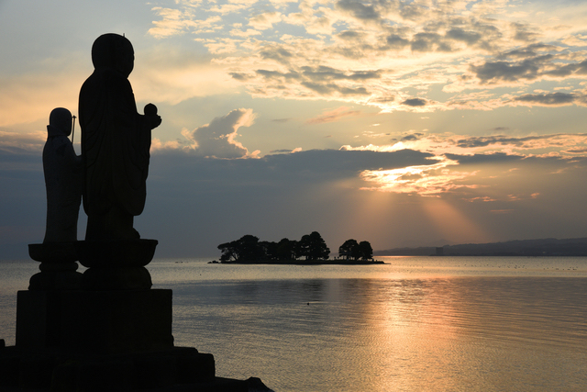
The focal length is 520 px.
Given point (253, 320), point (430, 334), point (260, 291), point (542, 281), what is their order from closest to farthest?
point (430, 334) → point (253, 320) → point (260, 291) → point (542, 281)

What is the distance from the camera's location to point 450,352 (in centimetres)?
1938

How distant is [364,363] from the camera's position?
58.0 feet

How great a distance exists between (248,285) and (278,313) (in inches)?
1344

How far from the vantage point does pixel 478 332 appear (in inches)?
945

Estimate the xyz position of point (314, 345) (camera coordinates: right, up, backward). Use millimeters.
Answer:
(812, -5880, -20531)

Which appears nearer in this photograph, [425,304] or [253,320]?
[253,320]

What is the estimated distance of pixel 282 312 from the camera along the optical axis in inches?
1271

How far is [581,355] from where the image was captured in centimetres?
1873

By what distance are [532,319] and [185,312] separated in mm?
20541

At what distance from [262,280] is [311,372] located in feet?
207

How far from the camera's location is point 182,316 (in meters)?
31.1

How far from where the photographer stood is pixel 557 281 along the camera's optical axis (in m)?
74.5

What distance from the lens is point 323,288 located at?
5734 cm

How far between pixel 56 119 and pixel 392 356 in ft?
48.1

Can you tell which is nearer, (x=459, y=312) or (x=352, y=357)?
(x=352, y=357)

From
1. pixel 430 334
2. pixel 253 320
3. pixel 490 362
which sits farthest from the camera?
pixel 253 320

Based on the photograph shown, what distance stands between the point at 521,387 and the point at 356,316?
16.3 m

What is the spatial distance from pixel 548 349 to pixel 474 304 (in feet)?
62.1

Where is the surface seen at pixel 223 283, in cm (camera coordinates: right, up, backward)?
(-977, -1213, -7269)

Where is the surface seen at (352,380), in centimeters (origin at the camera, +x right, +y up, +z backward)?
(174, -543, -1537)

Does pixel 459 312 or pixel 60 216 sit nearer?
pixel 60 216

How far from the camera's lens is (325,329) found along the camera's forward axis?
82.7 ft
